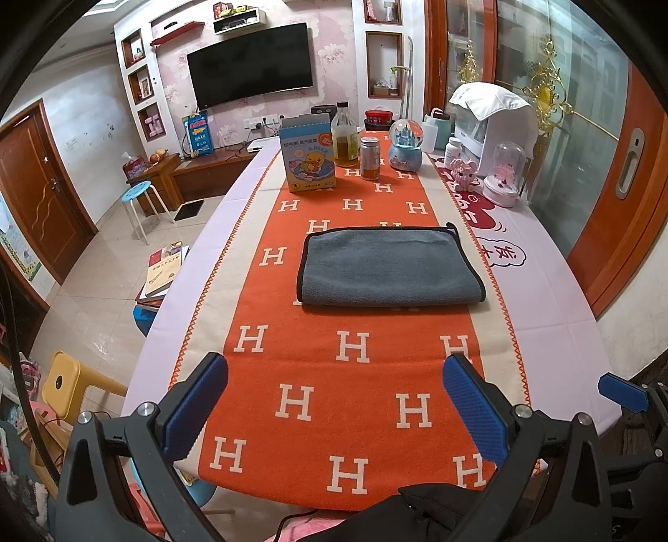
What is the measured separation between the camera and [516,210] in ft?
1.812

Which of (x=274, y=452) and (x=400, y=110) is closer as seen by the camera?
(x=274, y=452)

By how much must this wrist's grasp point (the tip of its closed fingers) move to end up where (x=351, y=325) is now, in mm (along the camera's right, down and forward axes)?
(28, 28, 238)

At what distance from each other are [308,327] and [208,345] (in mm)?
162

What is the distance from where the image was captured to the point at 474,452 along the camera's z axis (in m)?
0.231

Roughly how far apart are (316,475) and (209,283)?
14.65 inches

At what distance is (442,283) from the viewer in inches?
15.05

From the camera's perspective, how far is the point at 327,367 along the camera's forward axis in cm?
32.9

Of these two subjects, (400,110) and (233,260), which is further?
(400,110)

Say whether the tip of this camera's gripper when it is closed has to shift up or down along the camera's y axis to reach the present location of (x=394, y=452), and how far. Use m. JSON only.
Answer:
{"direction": "down", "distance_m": 0.166}

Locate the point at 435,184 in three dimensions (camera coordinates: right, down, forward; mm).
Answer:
(281, -267, 627)

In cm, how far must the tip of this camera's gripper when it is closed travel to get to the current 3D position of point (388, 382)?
21.4

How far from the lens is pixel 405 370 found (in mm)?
317

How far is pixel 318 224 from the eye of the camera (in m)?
0.532

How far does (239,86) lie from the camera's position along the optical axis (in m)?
1.661

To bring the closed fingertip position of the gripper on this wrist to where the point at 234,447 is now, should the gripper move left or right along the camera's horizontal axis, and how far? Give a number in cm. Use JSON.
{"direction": "left", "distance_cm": 12.3}

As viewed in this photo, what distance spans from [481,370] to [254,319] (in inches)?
13.75

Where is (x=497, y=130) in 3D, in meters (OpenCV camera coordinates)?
(0.466, -0.430, 0.518)

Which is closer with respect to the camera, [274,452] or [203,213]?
[274,452]

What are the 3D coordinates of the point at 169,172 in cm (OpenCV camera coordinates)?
(-156.7, -106.1, 194.6)

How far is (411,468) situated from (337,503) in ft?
0.311

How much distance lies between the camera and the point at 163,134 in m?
1.893

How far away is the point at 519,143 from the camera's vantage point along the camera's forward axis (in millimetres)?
525

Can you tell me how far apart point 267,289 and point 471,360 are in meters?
0.340

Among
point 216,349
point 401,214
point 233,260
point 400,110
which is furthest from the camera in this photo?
point 400,110

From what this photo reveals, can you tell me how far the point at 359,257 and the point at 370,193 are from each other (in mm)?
243

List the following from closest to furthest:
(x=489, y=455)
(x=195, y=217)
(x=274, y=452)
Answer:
(x=489, y=455)
(x=274, y=452)
(x=195, y=217)
